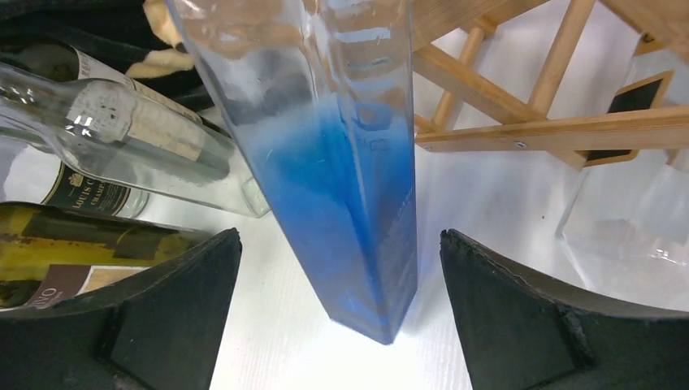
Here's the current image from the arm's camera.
how far ahead along the gripper direction is the bottle near (x=70, y=249)
A: 2.4 centimetres
B: 15.8 centimetres
C: 8.4 centimetres
D: 4.5 centimetres
D
Work out how far left or right the bottle near (x=70, y=249) is from the claw.
A: left: 19.2 centimetres
B: right: 19.2 centimetres
A
